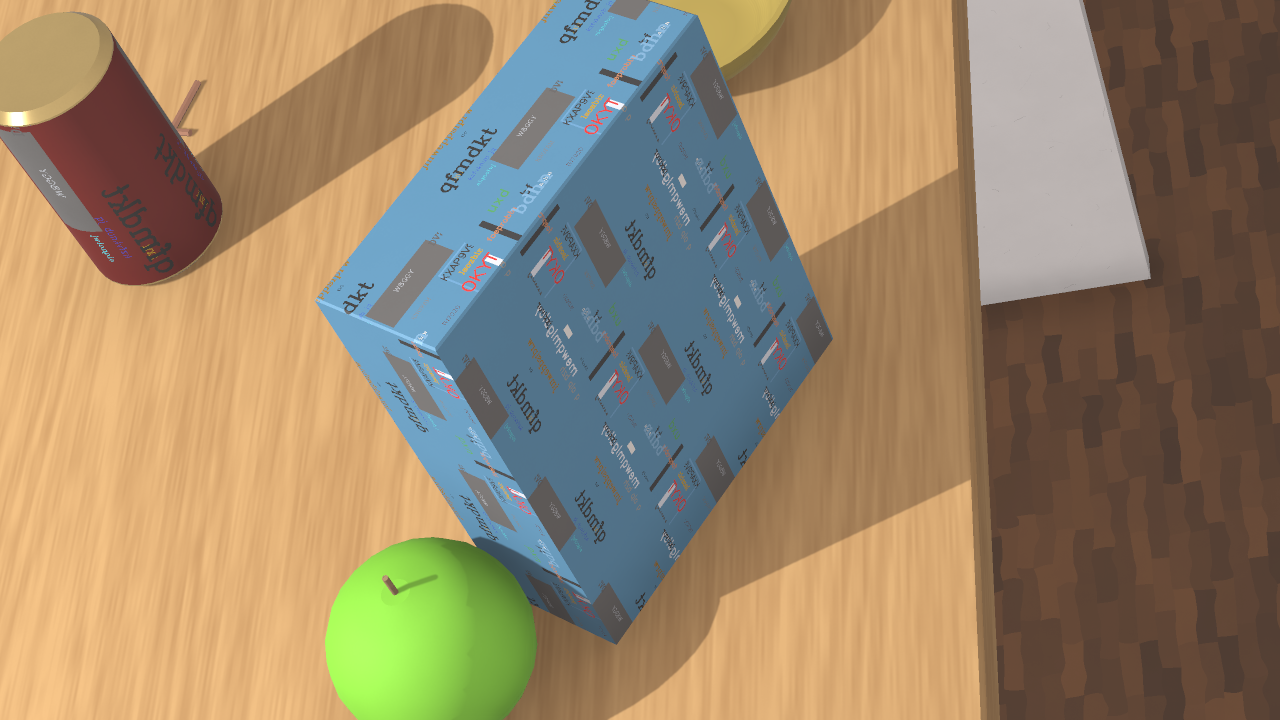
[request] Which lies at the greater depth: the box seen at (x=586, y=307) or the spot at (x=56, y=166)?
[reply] I'd go with the spot at (x=56, y=166).
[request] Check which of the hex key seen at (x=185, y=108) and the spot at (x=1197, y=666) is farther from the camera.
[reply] I'd go with the spot at (x=1197, y=666).
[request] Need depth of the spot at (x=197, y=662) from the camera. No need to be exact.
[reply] About 43 in from the camera.
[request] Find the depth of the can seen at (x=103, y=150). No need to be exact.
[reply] Maybe 46 in.
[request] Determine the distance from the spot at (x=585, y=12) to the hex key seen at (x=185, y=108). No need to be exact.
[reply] Looks like 15 in.
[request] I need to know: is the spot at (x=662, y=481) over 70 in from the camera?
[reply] No
